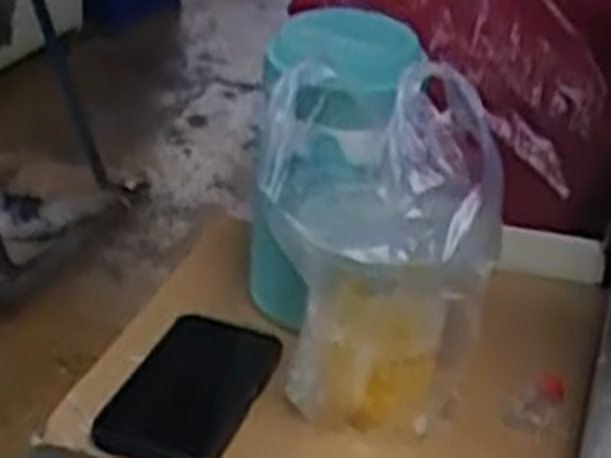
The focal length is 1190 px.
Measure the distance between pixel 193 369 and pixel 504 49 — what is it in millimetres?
366

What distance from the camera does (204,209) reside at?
260.9 centimetres

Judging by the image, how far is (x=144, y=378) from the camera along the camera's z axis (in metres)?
0.788

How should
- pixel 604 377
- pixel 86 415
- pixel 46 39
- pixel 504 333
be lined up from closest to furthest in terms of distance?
pixel 604 377 → pixel 86 415 → pixel 504 333 → pixel 46 39

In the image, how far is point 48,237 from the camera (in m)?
2.405

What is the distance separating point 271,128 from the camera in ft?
2.440

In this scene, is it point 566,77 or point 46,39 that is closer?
point 566,77

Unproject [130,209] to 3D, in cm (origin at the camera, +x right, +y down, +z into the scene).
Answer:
(-37.4, -4.1, 252.8)

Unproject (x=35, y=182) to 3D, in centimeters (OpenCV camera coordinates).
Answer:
(-58.2, -10.0, 254.9)

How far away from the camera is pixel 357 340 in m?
0.737

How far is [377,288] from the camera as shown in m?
0.718

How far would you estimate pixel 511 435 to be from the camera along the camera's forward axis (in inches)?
31.50

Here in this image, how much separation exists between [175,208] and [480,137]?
6.569ft

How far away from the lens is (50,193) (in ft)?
8.299

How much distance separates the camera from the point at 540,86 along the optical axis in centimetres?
96.5

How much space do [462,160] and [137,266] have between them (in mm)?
1854

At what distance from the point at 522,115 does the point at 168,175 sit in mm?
1918

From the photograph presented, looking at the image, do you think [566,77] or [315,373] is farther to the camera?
[566,77]

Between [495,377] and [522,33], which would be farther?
[522,33]

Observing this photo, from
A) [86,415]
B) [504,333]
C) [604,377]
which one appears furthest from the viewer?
[504,333]

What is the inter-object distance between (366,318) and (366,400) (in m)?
0.060

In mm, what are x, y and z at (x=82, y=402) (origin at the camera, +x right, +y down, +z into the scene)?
(-146, 114, 772)

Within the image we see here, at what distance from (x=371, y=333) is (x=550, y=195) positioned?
297 millimetres
